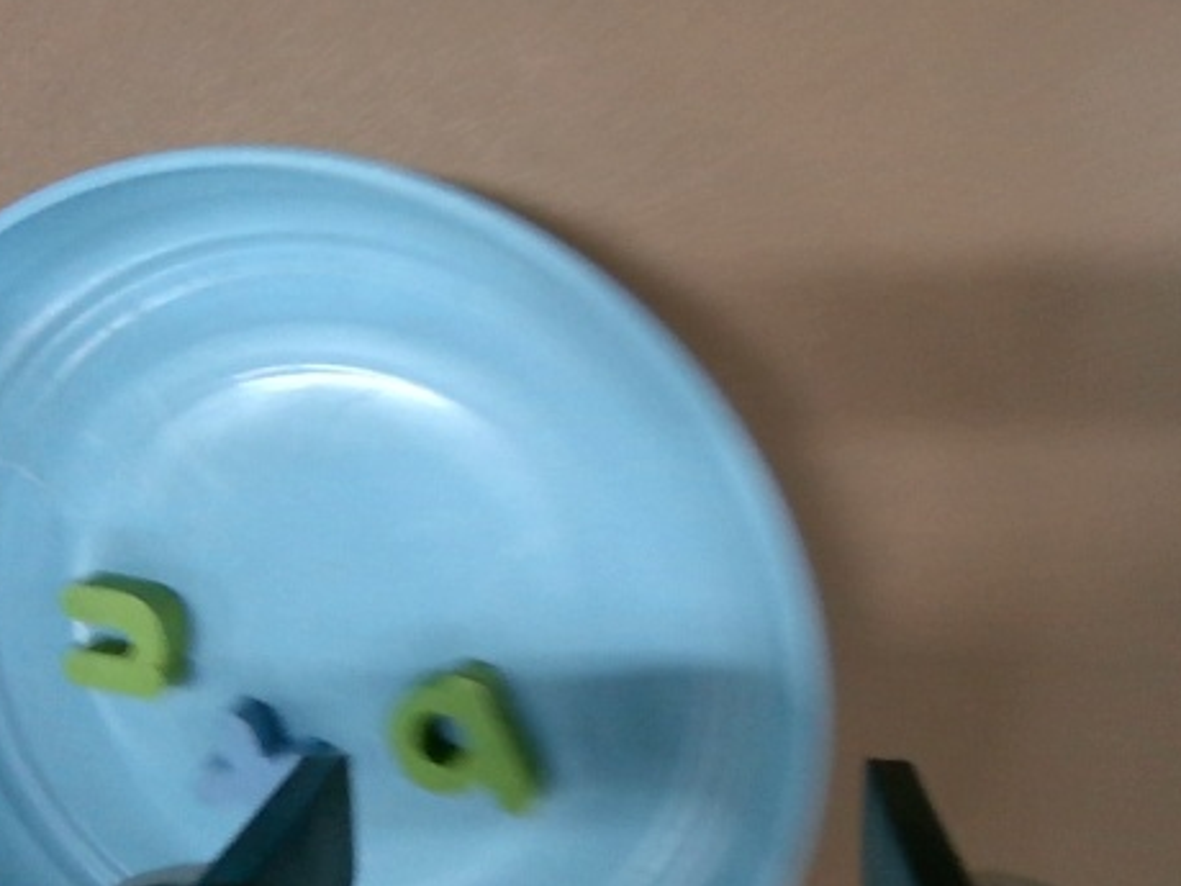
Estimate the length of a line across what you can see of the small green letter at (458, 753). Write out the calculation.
Physical size ≈ 2.5 cm
Endpoints: (410, 775), (520, 727)
Size in the image = sqrt((520 - 410)^2 + (775 - 727)^2) = 120 px
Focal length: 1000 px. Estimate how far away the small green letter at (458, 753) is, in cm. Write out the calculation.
Depth = focal length * physical size / size in the image = 1000 * 2.5 / 120 = 20.8 cm
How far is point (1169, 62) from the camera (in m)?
0.172
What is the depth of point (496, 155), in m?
0.188
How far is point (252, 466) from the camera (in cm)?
20.0
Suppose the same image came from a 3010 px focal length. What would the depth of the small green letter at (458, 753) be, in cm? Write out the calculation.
Depth = focal length * physical size / size in the image = 3010 * 2.5 / 120 = 62.7 cm
